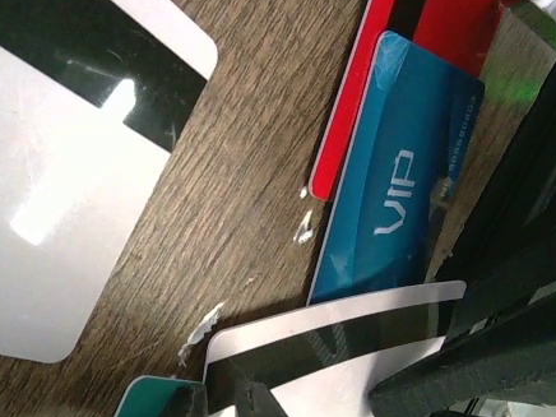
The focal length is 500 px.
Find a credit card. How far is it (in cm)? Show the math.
Pixel: (422, 100)
Edge pixels: (369, 291), (434, 56)
Size in pixels = sqrt((434 - 369)^2 + (291 - 56)^2) = 244 px
True size ≈ 5.8 cm
Distance = focal length * true size / size in pixels = 500 * 5.8 / 244 = 11.9 cm
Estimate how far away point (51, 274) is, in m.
0.070
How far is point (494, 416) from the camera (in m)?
0.223
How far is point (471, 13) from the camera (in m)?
0.120
